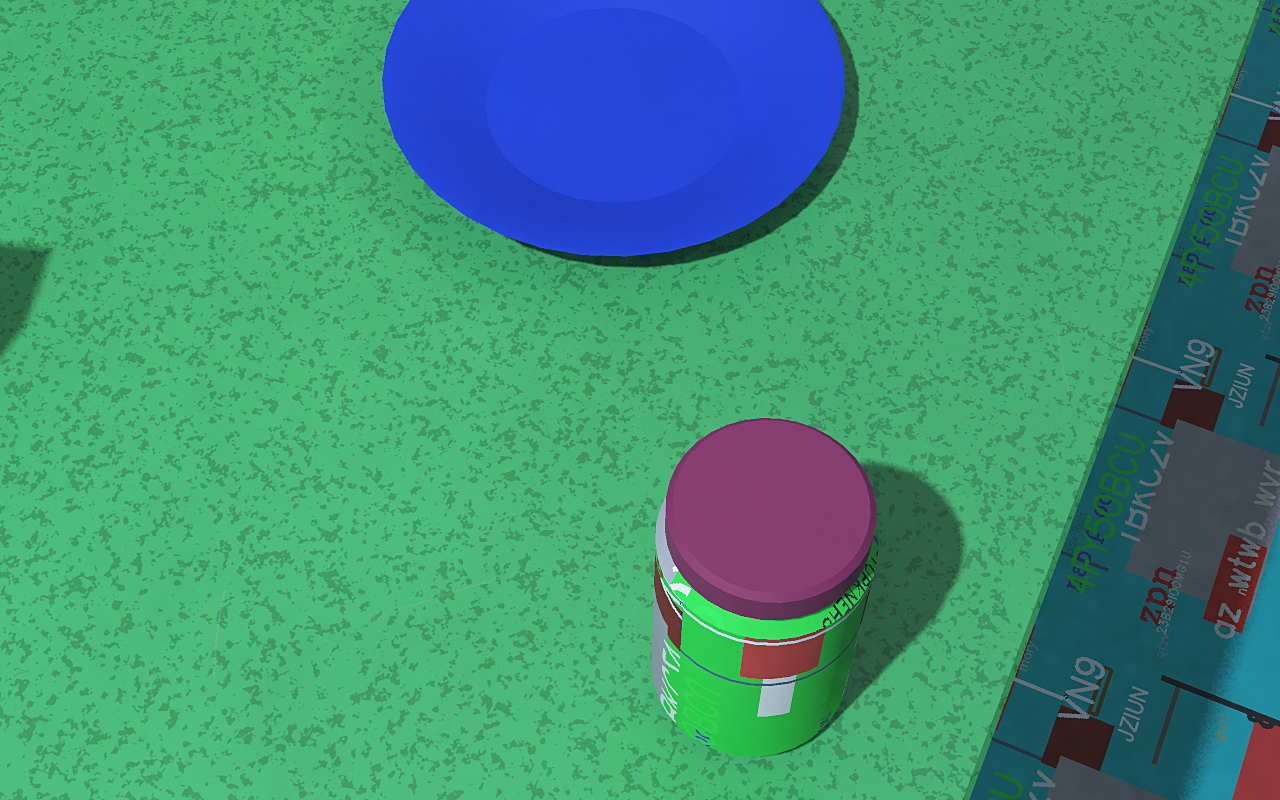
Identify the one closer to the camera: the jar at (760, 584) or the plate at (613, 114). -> the jar
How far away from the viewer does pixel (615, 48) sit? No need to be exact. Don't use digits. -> seventy-seven centimetres
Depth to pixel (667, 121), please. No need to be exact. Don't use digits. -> seventy-five centimetres
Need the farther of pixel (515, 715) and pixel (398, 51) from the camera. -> pixel (398, 51)
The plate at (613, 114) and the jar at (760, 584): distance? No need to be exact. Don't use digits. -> twenty-nine centimetres
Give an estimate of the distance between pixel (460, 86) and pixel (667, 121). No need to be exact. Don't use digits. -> eight centimetres
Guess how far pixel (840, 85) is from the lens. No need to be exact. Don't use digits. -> seventy-four centimetres
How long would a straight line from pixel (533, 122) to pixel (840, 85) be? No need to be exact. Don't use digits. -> twelve centimetres
